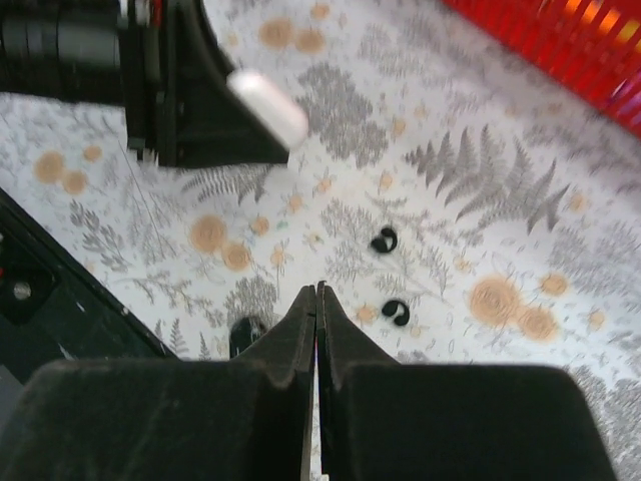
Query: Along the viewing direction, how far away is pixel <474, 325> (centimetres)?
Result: 36.1 cm.
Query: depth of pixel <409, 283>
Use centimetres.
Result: 37.5 cm.
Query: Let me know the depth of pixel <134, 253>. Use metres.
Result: 0.420 m.
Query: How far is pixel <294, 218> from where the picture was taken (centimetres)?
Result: 40.1 cm.
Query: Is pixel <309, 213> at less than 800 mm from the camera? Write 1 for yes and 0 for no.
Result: 1
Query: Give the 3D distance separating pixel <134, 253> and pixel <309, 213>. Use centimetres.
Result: 19.4 cm.
